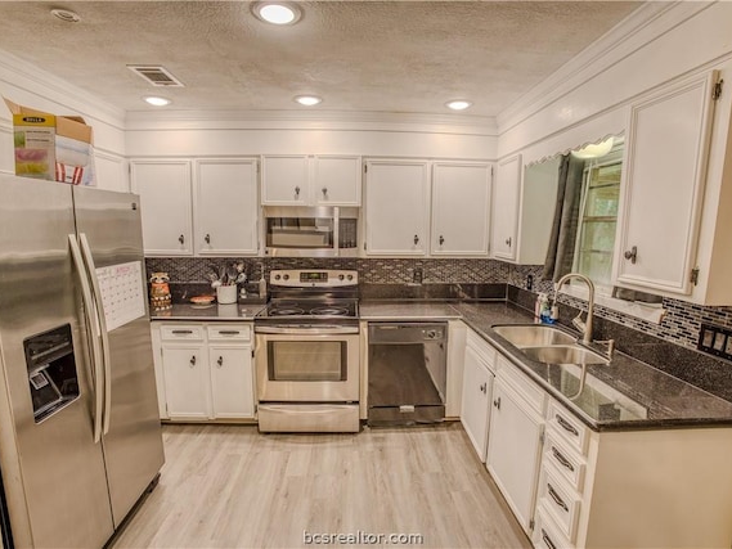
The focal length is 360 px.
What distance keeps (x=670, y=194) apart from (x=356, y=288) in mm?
2259

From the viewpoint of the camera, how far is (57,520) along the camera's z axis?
55.3 inches

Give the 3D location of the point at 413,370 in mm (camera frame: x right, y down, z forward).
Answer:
(368, 745, 2803)

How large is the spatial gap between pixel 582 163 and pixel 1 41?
3.25 meters

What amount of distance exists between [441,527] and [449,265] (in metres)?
2.02

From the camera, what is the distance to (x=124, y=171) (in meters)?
2.90

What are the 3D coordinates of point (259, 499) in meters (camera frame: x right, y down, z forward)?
(-0.63, 1.33, 2.14)

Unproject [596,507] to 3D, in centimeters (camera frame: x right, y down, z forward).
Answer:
(83, 84, 131)

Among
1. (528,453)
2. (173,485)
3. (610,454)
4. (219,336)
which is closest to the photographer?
(610,454)

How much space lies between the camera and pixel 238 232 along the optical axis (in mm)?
2953

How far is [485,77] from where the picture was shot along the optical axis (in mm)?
2190

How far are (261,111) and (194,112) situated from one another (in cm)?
54

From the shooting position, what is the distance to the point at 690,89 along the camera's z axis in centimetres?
129

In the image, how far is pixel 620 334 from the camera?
6.46 feet

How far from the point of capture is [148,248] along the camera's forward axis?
2.94m

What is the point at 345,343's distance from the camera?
2718mm

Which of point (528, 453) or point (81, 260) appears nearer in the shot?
point (81, 260)

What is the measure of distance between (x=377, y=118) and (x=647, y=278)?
218 centimetres

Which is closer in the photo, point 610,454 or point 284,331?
point 610,454

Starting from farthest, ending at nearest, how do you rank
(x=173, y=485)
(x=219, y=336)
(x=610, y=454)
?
(x=219, y=336) > (x=173, y=485) > (x=610, y=454)

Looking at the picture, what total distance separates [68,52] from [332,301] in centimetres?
228

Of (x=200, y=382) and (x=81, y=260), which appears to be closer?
(x=81, y=260)

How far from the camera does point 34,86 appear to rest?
212 centimetres
